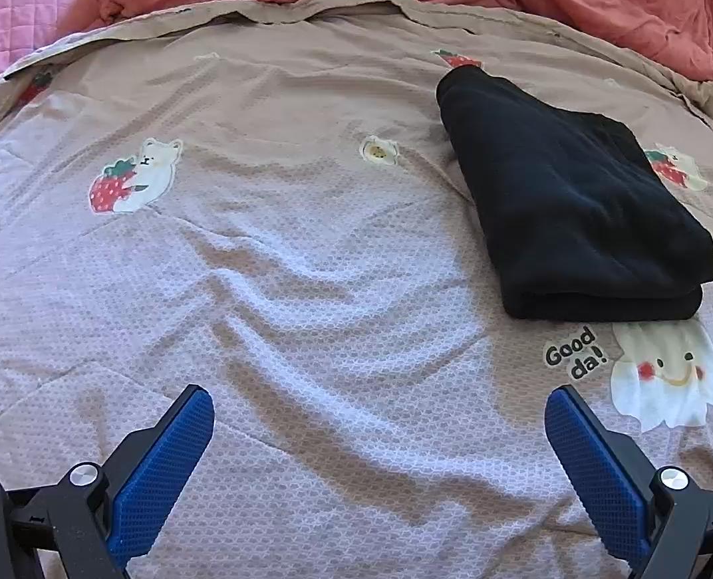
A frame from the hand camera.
camera-to-spot at pixel 285,252 distance: 26.4cm
depth of the spot at pixel 625,534: 6.0cm
the spot at pixel 283,465 distance from lens: 18.7cm
the spot at pixel 495,144 z distance from camera: 27.0cm
the spot at pixel 43,314 camera range: 22.0cm
farther of the spot at pixel 418,292 and the spot at pixel 177,106: The spot at pixel 177,106
